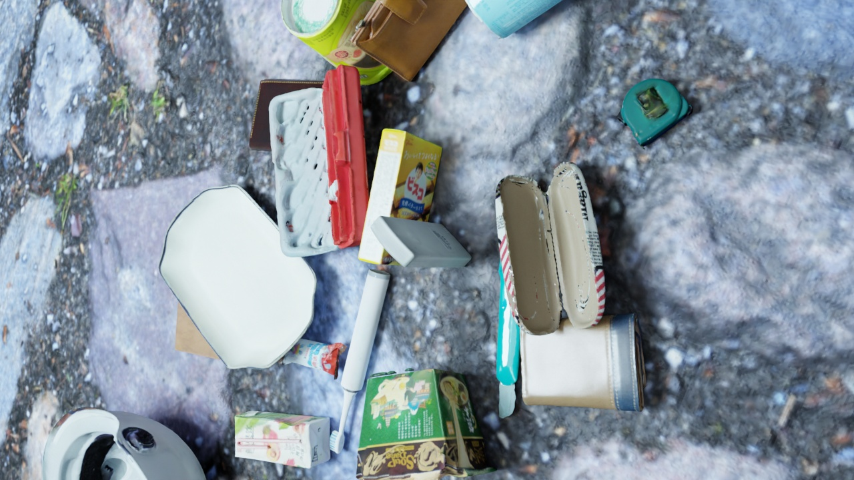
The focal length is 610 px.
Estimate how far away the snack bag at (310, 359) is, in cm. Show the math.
Endpoints: (282, 359), (337, 375)
Actual span ≈ 6.9 cm
Apparent span = sqrt((337 - 282)^2 + (375 - 359)^2) = 57 px
Distance = focal length * actual span / apparent span = 610 * 6.9 / 57 = 73.8 cm
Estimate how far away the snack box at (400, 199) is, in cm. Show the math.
Endpoints: (411, 133), (385, 265)
Actual span ≈ 14.4 cm
Apparent span = sqrt((411 - 385)^2 + (265 - 133)^2) = 135 px
Distance = focal length * actual span / apparent span = 610 * 14.4 / 135 = 65.1 cm
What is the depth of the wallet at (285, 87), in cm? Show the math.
Endpoints: (308, 80), (252, 149)
Actual span ≈ 11.4 cm
Apparent span = sqrt((308 - 252)^2 + (149 - 80)^2) = 89 px
Distance = focal length * actual span / apparent span = 610 * 11.4 / 89 = 78.1 cm
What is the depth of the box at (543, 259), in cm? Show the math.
Endpoints: (560, 164), (586, 328)
Actual span ≈ 15.8 cm
Apparent span = sqrt((586 - 560)^2 + (328 - 164)^2) = 166 px
Distance = focal length * actual span / apparent span = 610 * 15.8 / 166 = 58.1 cm
